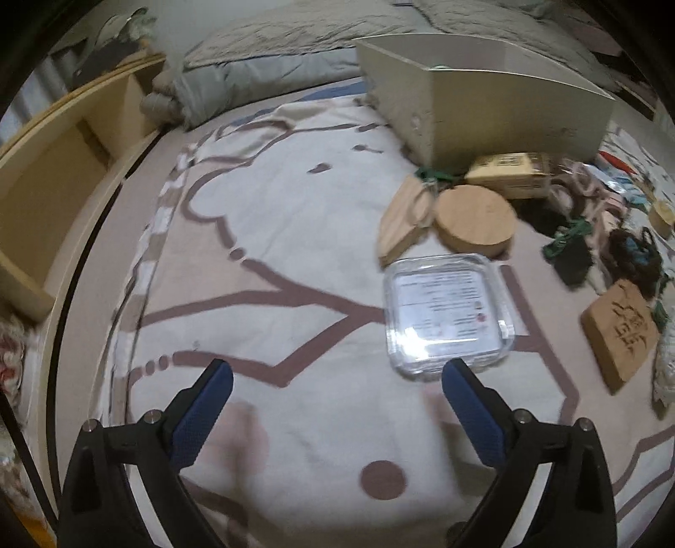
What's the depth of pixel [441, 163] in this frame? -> about 21.2 cm
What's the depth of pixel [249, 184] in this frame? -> about 26.1 cm
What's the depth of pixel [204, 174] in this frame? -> about 28.0 cm
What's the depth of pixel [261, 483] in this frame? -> about 10.9 cm
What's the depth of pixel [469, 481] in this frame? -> about 9.3 cm
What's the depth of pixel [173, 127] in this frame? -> about 59.0 cm
